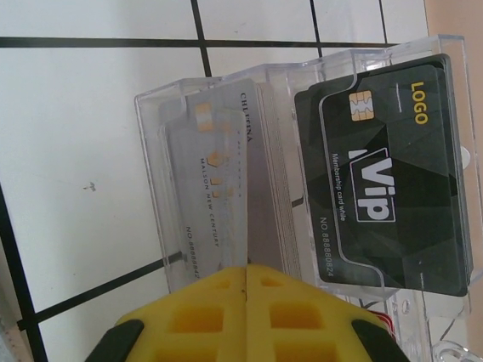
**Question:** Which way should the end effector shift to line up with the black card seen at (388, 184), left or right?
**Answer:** right

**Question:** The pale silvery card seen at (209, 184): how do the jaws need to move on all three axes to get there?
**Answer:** 12mm left; 12mm up; 35mm forward

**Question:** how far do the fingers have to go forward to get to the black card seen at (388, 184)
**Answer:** 32mm

